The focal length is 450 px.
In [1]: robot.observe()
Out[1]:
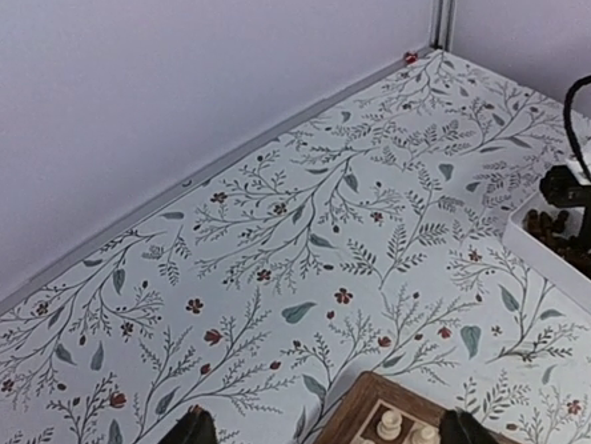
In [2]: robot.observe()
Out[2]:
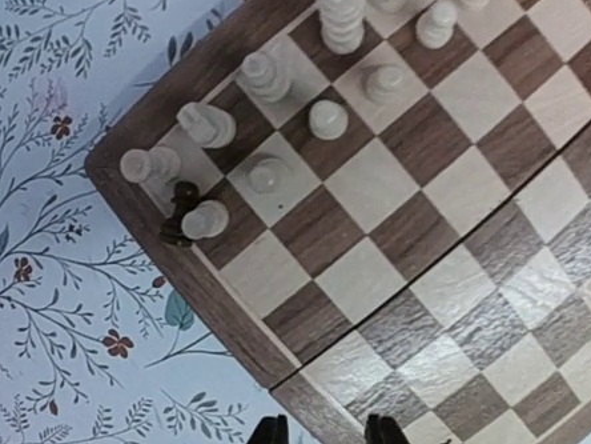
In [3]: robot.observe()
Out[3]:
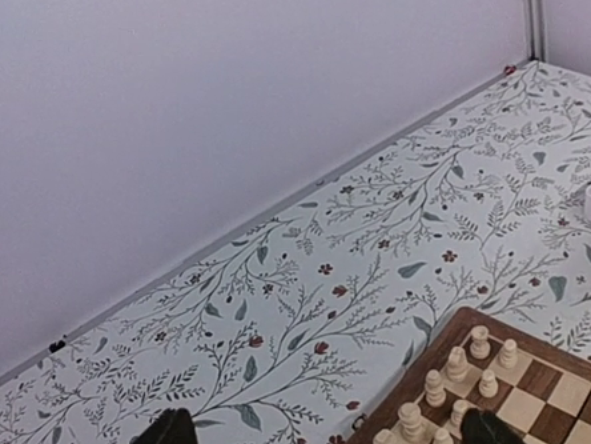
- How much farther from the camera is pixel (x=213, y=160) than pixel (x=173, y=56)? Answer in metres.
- 0.089 m
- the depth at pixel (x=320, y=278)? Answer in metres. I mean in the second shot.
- 0.199 m
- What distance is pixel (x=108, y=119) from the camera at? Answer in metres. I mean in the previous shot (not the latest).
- 0.226 m
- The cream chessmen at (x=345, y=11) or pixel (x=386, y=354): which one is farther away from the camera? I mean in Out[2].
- pixel (x=386, y=354)
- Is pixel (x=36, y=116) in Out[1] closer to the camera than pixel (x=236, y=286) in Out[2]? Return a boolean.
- false
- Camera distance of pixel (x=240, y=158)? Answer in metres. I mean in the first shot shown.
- 0.571 m
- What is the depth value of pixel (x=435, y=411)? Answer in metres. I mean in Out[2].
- 0.202 m
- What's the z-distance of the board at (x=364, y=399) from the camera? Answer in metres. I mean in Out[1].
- 0.327 m
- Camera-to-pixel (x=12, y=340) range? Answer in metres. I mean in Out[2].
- 0.254 m
